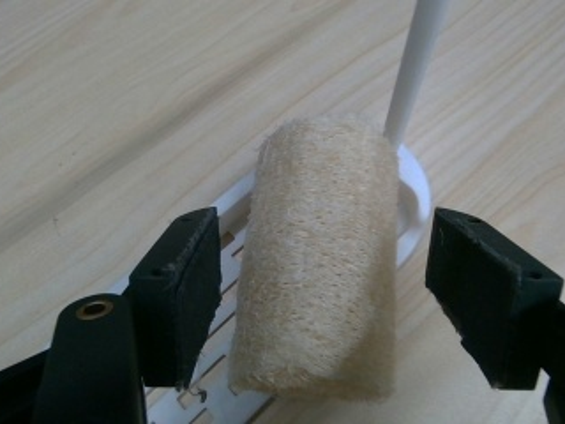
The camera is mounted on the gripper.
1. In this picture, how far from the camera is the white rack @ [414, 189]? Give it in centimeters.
around 14.6 cm
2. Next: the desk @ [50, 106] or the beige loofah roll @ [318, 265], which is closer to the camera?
the beige loofah roll
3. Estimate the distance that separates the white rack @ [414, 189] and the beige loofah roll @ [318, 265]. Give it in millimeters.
around 66 mm
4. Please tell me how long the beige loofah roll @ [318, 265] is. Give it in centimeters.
around 7.5 cm
